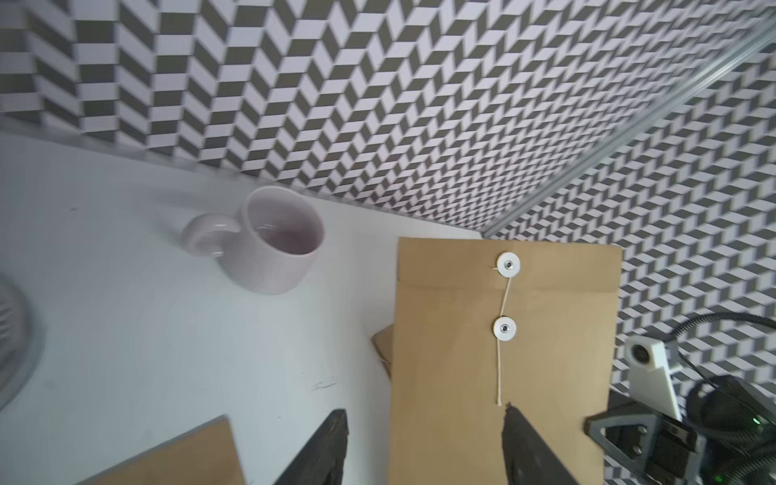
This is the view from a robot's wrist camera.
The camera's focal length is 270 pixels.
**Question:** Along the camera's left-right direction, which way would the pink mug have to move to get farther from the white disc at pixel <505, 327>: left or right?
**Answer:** Left.

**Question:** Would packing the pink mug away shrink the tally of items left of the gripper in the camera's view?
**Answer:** Yes.

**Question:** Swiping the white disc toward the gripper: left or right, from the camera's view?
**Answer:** Left.

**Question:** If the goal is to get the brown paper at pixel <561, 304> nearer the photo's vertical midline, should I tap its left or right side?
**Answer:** Right.

